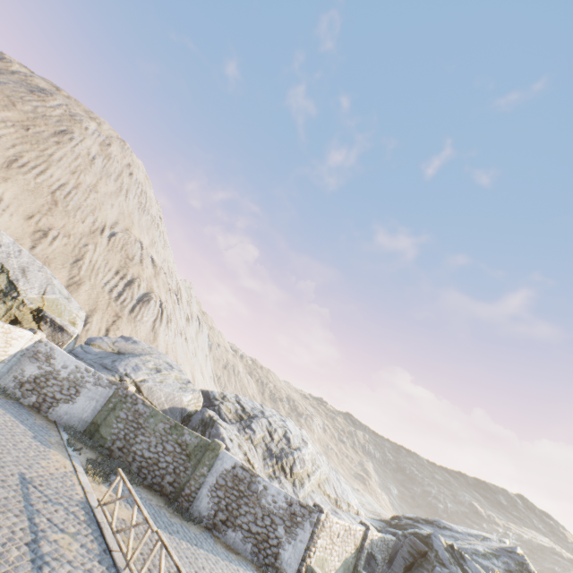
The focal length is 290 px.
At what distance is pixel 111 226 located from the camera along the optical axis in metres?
54.6

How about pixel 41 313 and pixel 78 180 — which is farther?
pixel 78 180

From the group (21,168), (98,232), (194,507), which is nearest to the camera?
(194,507)

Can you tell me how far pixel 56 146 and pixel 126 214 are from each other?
16.4m

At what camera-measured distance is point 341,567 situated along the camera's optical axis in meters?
15.3

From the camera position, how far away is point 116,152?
70.1m

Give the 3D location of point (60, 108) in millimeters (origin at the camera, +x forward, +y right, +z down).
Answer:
(58781, -46382, -36463)

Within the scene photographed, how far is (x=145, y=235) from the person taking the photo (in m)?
68.9

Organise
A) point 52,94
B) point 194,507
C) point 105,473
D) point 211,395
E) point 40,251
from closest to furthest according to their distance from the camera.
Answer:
point 105,473, point 194,507, point 211,395, point 40,251, point 52,94

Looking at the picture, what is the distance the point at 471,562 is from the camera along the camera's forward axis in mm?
17281

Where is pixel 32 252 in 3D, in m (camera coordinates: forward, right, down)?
(34.91, -30.92, -4.20)

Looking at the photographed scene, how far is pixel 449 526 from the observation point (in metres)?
24.5

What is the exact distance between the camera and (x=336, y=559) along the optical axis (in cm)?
1484

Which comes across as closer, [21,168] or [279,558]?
[279,558]

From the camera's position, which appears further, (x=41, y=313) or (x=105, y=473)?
(x=41, y=313)

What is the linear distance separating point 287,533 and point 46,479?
10.2 meters

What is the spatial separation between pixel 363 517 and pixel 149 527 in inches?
890

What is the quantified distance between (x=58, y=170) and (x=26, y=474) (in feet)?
179

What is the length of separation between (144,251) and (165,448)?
52246 millimetres

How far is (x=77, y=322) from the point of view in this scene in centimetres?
2250

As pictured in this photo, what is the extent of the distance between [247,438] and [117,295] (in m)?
32.6

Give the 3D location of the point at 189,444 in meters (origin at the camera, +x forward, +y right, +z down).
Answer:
(14.93, -5.06, 8.23)

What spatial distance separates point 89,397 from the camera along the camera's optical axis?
15.9 m
